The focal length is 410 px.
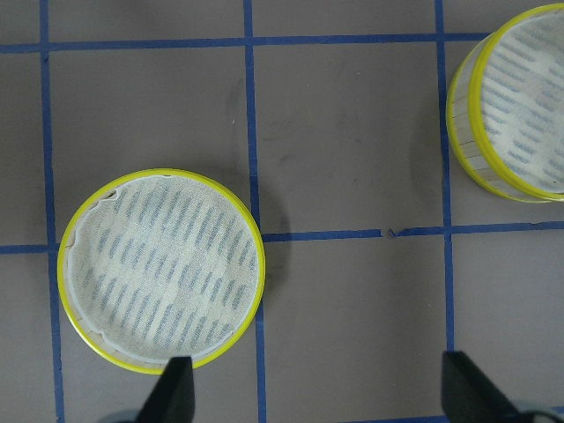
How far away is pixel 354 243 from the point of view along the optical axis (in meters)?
0.50

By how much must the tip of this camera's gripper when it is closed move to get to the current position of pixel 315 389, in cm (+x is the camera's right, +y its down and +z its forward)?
(2.3, 16.5, 34.5)

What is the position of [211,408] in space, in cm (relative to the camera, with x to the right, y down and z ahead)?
(-9.2, 24.5, 49.8)

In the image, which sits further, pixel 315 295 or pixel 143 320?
pixel 315 295

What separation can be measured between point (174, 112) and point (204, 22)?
11.4cm

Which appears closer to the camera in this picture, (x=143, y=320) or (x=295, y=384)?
(x=143, y=320)

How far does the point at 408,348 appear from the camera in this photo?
51.0 cm

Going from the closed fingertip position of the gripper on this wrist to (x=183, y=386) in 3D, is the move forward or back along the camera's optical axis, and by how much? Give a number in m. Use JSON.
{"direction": "back", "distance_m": 0.028}

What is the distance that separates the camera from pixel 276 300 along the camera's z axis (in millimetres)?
500

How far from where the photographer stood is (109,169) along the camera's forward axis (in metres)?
0.49

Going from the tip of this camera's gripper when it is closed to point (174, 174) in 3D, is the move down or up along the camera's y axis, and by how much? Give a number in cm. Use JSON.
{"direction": "up", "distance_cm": 9.7}

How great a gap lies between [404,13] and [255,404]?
20.31 inches

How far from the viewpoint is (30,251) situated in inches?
19.12

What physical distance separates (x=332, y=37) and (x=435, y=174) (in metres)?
0.21

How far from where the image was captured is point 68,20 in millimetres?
483

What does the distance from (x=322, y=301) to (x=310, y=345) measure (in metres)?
0.06

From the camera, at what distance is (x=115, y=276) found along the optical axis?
0.47m

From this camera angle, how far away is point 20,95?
0.48 metres

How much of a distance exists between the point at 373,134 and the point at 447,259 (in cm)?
18.2

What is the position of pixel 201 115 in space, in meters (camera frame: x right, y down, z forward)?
(-0.104, -0.112, 0.492)

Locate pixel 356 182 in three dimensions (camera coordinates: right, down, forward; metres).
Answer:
(0.085, -0.032, 0.502)

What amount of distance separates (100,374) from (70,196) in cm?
21.8

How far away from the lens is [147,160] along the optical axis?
490mm

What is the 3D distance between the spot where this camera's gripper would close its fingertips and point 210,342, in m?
0.34
